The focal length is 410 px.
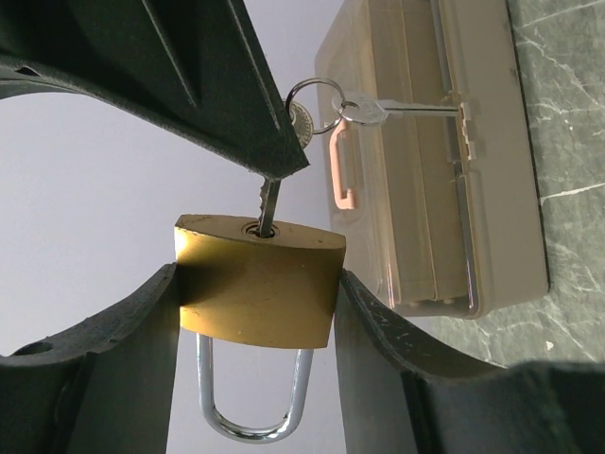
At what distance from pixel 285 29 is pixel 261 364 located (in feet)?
2.040

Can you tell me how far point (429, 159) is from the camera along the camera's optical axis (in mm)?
492

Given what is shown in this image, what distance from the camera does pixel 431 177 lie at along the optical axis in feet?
1.607

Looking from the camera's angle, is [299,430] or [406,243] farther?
[299,430]

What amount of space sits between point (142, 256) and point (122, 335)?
2.102 feet

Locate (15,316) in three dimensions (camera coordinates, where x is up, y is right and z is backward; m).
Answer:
(-0.142, -0.455, -0.618)

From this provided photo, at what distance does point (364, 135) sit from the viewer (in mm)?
508

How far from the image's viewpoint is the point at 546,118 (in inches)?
19.55

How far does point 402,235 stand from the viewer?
47.2cm

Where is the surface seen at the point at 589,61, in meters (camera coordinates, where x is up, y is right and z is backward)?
(0.173, 0.301, -0.441)

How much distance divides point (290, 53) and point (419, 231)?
0.475 m

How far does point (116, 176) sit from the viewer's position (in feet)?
2.232

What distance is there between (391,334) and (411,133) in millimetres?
439

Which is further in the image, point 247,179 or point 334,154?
point 247,179

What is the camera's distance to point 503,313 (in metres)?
0.589

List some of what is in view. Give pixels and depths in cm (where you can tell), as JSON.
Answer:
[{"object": "brass padlock", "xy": [258, 283], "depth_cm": 13.3}, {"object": "key ring", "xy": [316, 98]}, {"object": "spare key", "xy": [396, 111]}]

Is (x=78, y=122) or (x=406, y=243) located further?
(x=78, y=122)

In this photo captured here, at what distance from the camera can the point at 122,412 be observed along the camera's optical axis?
0.080 metres
